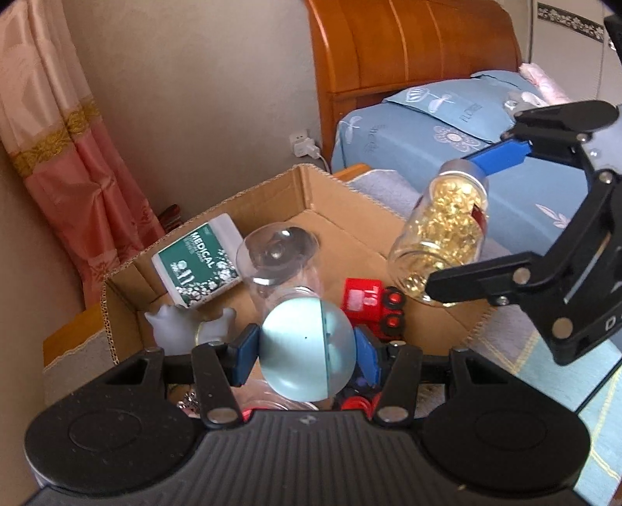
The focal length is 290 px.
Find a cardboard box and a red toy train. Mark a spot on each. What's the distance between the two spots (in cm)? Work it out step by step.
Cardboard box: at (355, 231), depth: about 29.7 cm
Red toy train: at (374, 306), depth: about 20.9 cm
Gap in the image plane: about 6.5 cm
Depth gap = 29.7 - 20.9 = 8.8 cm
Total distance = sqrt(gap in the image plane^2 + depth gap^2) = sqrt(6.5^2 + 8.8^2) = 10.9 cm
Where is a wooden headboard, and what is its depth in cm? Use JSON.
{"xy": [372, 48], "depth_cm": 77.8}
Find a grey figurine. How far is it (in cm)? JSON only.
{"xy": [180, 329], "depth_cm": 19.9}
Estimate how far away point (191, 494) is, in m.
0.035
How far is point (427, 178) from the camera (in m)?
0.680
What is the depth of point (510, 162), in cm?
14.5
